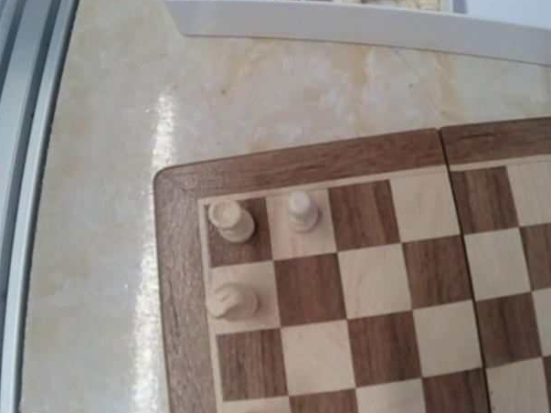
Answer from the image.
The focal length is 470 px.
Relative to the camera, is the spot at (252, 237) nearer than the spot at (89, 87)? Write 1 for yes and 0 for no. 1
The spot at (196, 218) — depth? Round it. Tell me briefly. 0.22 metres from the camera.
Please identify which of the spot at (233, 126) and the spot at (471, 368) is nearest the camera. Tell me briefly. the spot at (471, 368)
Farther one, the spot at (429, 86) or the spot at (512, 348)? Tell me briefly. the spot at (429, 86)
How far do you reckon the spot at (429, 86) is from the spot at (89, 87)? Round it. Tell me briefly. 0.20 metres or so.
